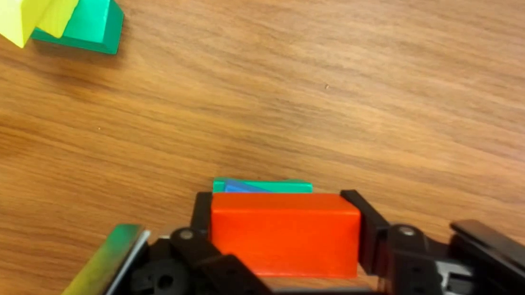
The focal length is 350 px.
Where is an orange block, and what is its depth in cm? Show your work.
Pixel: (286, 238)
Endpoints: (284, 277), (286, 193)
Apparent size = √((286 - 284)² + (277 - 193)²) = 84 px
True size ≈ 3.6 cm
Depth = focal length × true size / apparent size = 350 × 3.6 / 84 = 15.0 cm
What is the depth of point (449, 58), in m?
0.233
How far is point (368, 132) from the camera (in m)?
0.239
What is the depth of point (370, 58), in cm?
23.4
